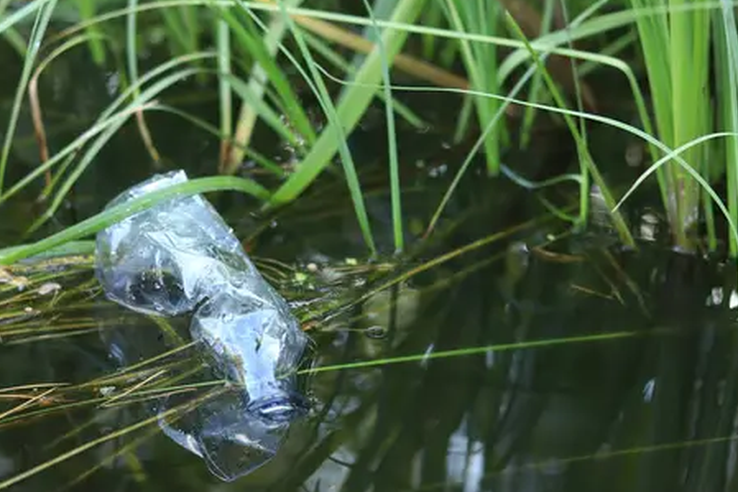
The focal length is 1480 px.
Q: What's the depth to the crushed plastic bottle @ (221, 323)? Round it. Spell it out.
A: ninety-seven centimetres
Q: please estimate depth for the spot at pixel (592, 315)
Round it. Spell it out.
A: one hundred five centimetres
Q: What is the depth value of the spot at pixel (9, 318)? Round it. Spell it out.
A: one hundred three centimetres
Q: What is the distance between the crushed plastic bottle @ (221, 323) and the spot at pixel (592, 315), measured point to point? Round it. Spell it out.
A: twenty-seven centimetres
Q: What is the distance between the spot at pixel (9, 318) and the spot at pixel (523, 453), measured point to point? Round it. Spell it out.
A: thirty-seven centimetres
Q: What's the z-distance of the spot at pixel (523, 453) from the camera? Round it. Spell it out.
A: ninety-two centimetres
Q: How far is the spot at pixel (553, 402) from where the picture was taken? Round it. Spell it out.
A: ninety-six centimetres
